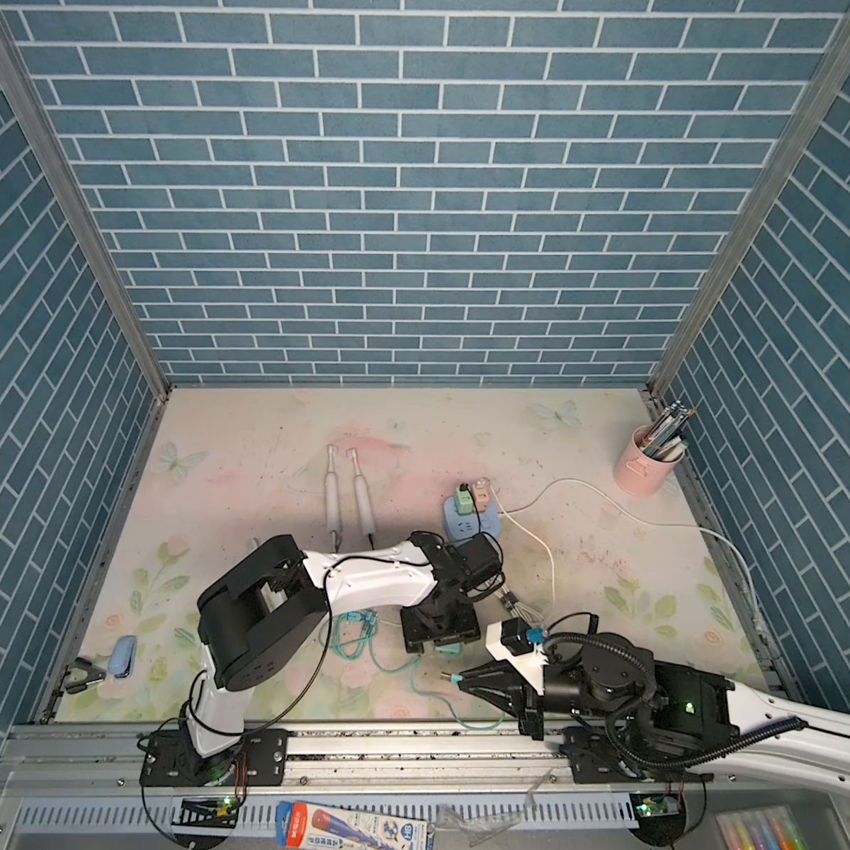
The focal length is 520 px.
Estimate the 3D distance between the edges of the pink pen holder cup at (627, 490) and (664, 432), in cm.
13.2
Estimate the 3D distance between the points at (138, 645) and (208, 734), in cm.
33.2
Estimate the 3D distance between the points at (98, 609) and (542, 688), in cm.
73.9
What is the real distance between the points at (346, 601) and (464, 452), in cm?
63.4
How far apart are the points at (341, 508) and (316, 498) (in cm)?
5.7
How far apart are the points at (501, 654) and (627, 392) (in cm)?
85.6
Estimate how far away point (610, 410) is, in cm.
121.8
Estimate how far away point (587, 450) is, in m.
1.135
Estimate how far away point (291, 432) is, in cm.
115.1
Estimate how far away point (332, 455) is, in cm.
109.7
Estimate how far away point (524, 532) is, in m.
0.837
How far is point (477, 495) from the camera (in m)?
0.956
